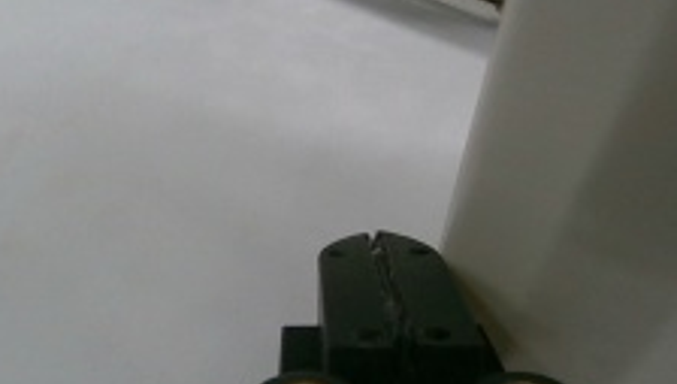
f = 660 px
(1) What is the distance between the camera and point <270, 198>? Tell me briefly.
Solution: 6.7 inches or so.
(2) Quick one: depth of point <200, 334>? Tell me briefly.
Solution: Maybe 5.6 inches.
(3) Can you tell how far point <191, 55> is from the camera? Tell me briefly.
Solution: 8.1 inches or so.
